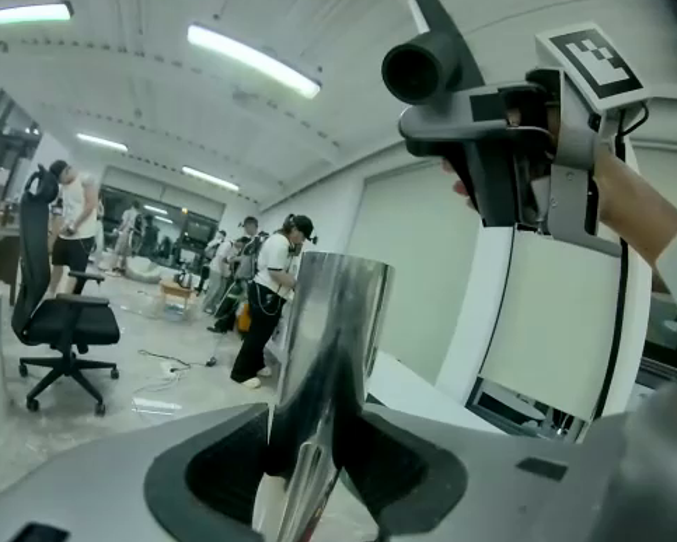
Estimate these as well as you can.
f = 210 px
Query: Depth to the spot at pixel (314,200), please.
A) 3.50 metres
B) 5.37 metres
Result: A) 3.50 metres
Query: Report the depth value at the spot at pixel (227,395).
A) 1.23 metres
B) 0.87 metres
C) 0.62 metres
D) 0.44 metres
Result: A) 1.23 metres
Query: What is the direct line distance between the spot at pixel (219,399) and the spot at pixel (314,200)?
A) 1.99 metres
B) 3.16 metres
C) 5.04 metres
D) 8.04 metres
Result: B) 3.16 metres
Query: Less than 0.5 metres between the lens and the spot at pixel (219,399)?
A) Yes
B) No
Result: B) No
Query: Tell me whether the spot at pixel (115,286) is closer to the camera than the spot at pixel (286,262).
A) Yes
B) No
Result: B) No
